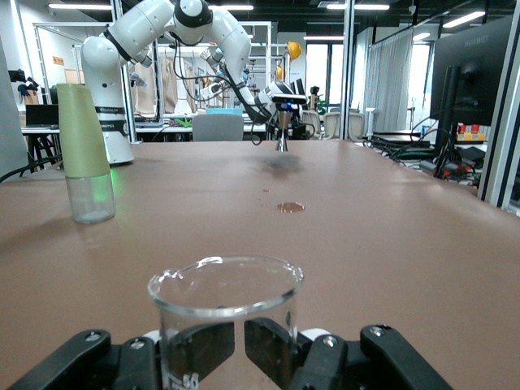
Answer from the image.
Thinking about the cup, would the bottle need to go farther away from the camera or closer to the camera to end up in the same spot? -> closer
To bring the cup to the bottle, is the motion to the right or to the left in the image? -> left
Which vertical direction in the image is the bottle from the cup? Answer up or down. -> up
